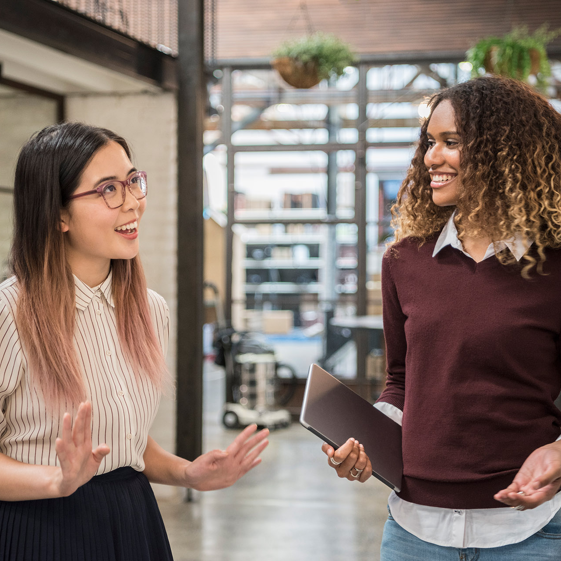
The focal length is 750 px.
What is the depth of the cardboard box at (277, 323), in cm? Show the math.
Opposite edges: (261, 322), (293, 322)
Real span ~ 35.9 cm
Span in the image = 293 - 261 = 32 px
Depth = focal length * real span / span in the image = 750 * 35.9 / 32 = 841.4 cm
